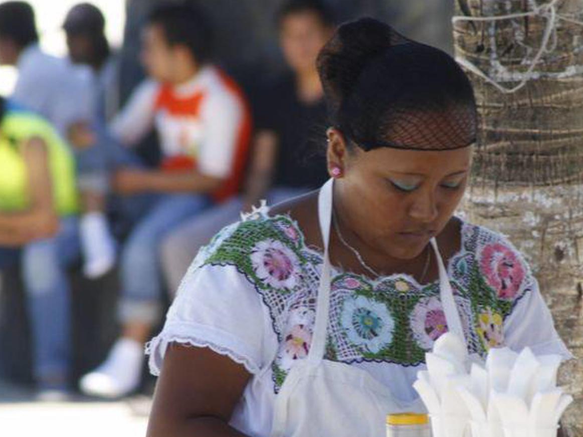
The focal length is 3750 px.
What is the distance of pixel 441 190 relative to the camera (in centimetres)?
681

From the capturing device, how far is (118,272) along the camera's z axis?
18.4m

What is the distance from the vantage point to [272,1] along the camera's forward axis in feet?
60.8

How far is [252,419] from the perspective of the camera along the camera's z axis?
6.88 metres

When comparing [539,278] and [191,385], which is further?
[539,278]

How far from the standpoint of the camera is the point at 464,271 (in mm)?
7300

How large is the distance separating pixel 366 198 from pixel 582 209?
2220 millimetres

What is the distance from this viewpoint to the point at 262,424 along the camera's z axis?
270 inches

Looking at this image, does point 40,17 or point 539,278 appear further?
point 40,17

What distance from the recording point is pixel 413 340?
7.01m

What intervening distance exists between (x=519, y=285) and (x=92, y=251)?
1078 centimetres

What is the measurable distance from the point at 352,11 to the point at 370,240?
10993mm

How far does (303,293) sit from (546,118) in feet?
7.04

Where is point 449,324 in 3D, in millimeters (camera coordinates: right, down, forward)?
(297, 200, 7058)

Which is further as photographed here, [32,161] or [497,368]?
[32,161]

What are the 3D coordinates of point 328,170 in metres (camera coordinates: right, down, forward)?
(0.07, -0.09, 7.12)

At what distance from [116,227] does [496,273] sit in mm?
11029

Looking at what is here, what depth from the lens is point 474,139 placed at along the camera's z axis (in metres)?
6.85

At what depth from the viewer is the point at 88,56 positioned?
759 inches

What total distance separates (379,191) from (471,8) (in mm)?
2270

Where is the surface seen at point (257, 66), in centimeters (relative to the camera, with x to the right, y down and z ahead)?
(-17, -75, 1861)

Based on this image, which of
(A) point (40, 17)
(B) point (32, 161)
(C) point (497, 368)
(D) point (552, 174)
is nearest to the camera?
(C) point (497, 368)

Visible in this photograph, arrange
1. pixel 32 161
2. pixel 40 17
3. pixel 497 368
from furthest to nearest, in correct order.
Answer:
pixel 40 17 > pixel 32 161 > pixel 497 368
